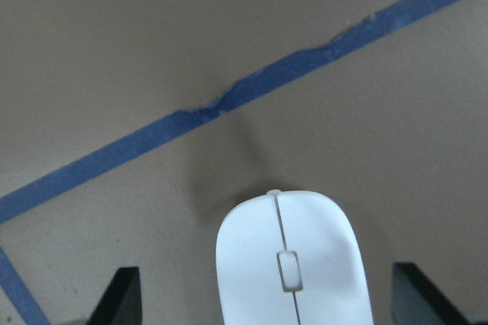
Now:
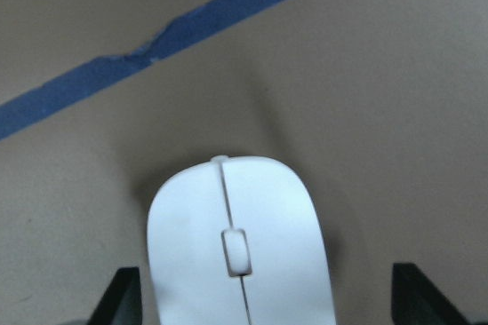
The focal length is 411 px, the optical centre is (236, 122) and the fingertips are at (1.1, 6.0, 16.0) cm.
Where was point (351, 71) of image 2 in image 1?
[383, 120]
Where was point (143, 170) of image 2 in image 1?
[211, 200]
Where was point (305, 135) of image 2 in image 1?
[345, 172]
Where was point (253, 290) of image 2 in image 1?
[303, 303]
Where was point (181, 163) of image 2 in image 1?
[242, 194]
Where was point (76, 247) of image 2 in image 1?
[154, 264]
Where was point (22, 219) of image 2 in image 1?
[112, 240]
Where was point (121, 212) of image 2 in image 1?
[191, 235]
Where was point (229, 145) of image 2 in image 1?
[281, 179]
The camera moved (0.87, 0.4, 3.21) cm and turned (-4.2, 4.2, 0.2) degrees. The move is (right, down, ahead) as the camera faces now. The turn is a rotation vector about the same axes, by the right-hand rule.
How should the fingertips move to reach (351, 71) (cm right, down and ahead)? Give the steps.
Same point in image 1: (383, 120)
Lens distortion: small
With the camera's turn undone = (383, 120) rotated by (4.2, -4.2, -0.2) degrees = (350, 90)
Shift in y = 90 - 71 = 19 px
Pixels from centre = 90 - 122 = -32 px
Depth = (focal length * move down - pixels from centre * move ahead) / shift = (411 * 0.4 - (-32) * 3.21) / 19 = (164.4 - (-102.72)) / 19 = 267.12 / 19 = 14.1 cm
Right of the camera = (x - centre x) * depth / focal length = (351 - 236) * 14.1 / 411 = 3.9 cm
Down from the camera = (y - centre y) * depth / focal length = (71 - 122) * 14.1 / 411 = -1.7 cm
Offset = (right, down, depth) - fingertips = (3.9, -1.7, 14.1) - (1.1, 6.0, 16.0) = (2.8, -7.7, -1.9) cm
Would closing now pinch that exact spot? no
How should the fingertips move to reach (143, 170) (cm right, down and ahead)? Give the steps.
Same point in image 1: (211, 200)
Lens distortion: small
With the camera's turn undone = (211, 200) rotated by (4.2, -4.2, -0.2) degrees = (181, 170)
Shift in x = 181 - 143 = 38 px
Pixels from centre = 181 - 236 = -55 px
Depth = (focal length * move right - pixels from centre * move ahead) / shift = (411 * 0.87 - (-55) * 3.21) / 38 = (357.57 - (-176.55)) / 38 = 534.12 / 38 = 14.1 cm
Right of the camera = (x - centre x) * depth / focal length = (143 - 236) * 14.1 / 411 = -3.2 cm
Down from the camera = (y - centre y) * depth / focal length = (170 - 122) * 14.1 / 411 = 1.6 cm
Offset = (right, down, depth) - fingertips = (-3.2, 1.6, 14.1) - (1.1, 6.0, 16.0) = (-4.3, -4.4, -1.9) cm
Would closing now pinch that exact spot? no
